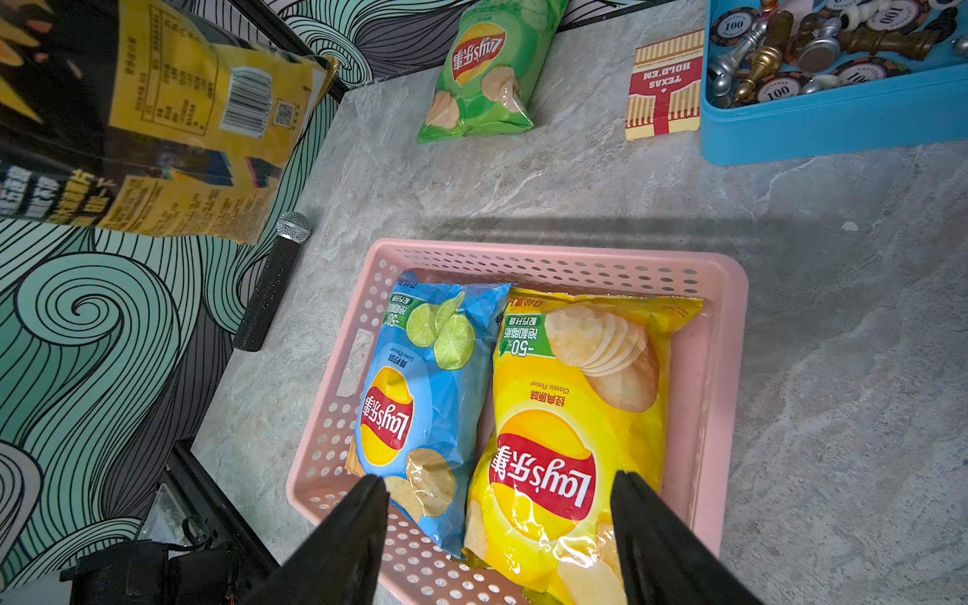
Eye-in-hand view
[request] Do we move right or left to line up with the blue tub at (837,126)?
[reply] From what I can see, right.
[request] fingertips to the blue tub at (837,126), forward component along the approach axis only? Round it.
[reply] Around 0.20 m to go.
[request] Looking at the wrist feed, should the fingers be moved up or down to point at the blue tub at (837,126)?
[reply] Shift up.
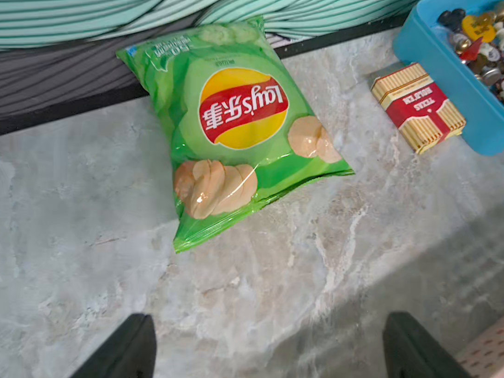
[request] Do we move right or left to line up with the small red-and-cream card box at (419,105)?
[reply] From what I can see, right.
[request] fingertips to the small red-and-cream card box at (419,105), forward component along the approach axis only? Round it.
[reply] Around 0.28 m to go.
